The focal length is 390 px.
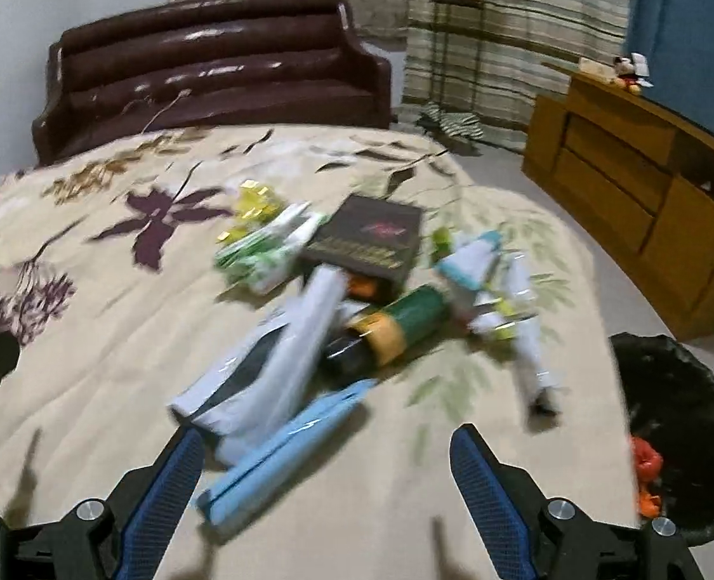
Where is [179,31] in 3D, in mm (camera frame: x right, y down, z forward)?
(-1004, -1584, 1789)

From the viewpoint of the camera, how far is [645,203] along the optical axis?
1.175 metres

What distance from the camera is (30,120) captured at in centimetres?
158.4

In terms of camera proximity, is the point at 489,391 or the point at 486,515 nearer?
the point at 486,515

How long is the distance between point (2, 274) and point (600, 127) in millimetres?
1858

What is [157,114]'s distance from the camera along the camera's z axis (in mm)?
1648

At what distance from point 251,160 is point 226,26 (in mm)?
2222

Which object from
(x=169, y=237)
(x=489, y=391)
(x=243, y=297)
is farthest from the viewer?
(x=169, y=237)

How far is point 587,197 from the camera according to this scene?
1532mm

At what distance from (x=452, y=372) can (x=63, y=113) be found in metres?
2.255

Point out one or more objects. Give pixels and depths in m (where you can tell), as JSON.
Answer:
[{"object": "black-lined bin", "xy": [708, 429]}, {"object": "light blue packet", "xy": [283, 461], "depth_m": 0.128}]

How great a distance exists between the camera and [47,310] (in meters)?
0.197

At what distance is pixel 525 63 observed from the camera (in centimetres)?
193.1

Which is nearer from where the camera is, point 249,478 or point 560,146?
point 249,478

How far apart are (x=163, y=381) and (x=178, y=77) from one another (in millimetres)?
2279

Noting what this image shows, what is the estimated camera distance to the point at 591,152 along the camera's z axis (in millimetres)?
1447

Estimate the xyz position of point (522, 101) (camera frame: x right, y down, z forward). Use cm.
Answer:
(103.4, -118.3, 208.1)

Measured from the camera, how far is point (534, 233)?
0.283 metres
